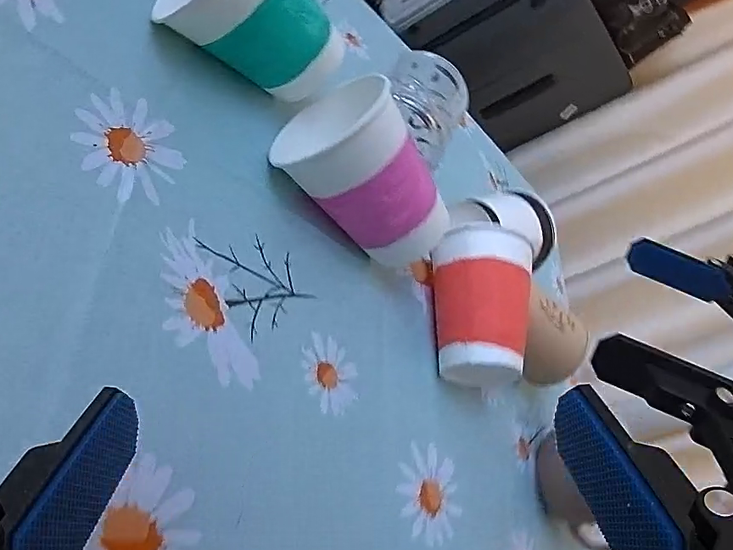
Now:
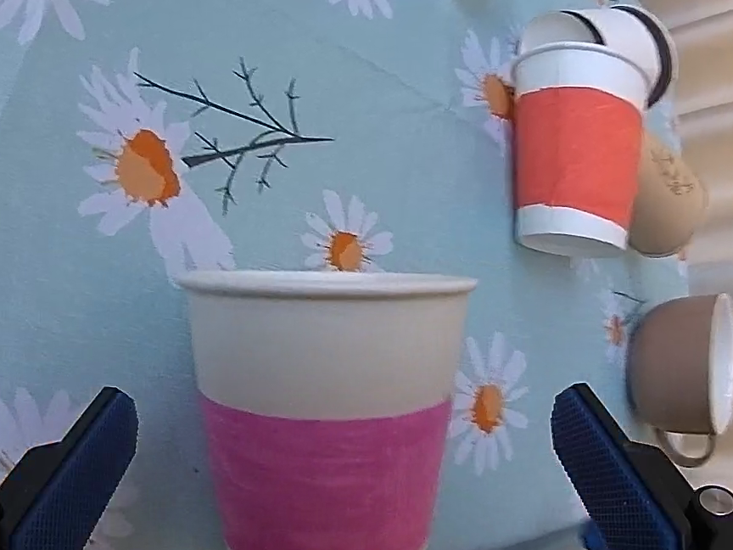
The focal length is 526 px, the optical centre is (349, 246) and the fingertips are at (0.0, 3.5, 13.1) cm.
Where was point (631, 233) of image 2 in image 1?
[526, 366]
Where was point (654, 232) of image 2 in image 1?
[544, 364]
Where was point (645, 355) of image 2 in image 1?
[550, 464]
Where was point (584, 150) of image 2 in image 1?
[488, 303]
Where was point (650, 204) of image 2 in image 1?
[539, 342]
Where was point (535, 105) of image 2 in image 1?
[449, 273]
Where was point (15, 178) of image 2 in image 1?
[119, 298]
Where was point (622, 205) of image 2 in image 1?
[518, 343]
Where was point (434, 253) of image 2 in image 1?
[384, 380]
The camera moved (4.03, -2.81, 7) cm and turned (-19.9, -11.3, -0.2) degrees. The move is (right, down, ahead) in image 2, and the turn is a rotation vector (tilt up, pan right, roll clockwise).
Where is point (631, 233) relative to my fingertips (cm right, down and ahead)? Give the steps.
In image 1: (526, 366)
Lens distortion: too large to triangulate
Depth by eye ≈ 30.4 cm
Right of the camera ≈ 18.1 cm
Down from the camera ≈ -0.8 cm
Offset = (right, down, depth) − fingertips = (18.1, -0.8, 30.4) − (0.0, 3.5, 13.1) = (18.1, -4.3, 17.3) cm
Between the fingers? no
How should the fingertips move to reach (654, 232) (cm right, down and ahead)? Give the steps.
In image 1: (544, 364)
Lens distortion: too large to triangulate
Depth by eye ≈ 28.8 cm
Right of the camera ≈ 19.0 cm
Down from the camera ≈ -0.9 cm
Offset = (right, down, depth) − fingertips = (19.0, -0.9, 28.8) − (0.0, 3.5, 13.1) = (19.0, -4.4, 15.7) cm
Between the fingers? no
